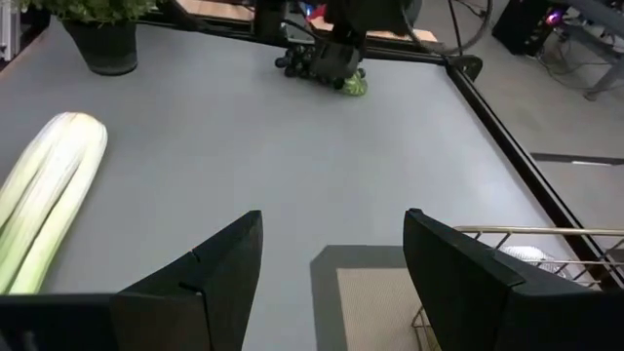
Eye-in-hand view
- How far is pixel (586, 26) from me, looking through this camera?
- ~115.9 inches
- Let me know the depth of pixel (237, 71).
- ~20.0 inches
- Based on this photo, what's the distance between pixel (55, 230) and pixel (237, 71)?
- ~13.3 inches
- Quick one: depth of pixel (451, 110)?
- ~21.3 inches
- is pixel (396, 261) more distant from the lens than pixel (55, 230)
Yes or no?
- Yes
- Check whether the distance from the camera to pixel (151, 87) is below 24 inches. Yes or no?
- Yes
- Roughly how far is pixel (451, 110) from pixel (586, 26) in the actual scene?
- ~141.4 inches
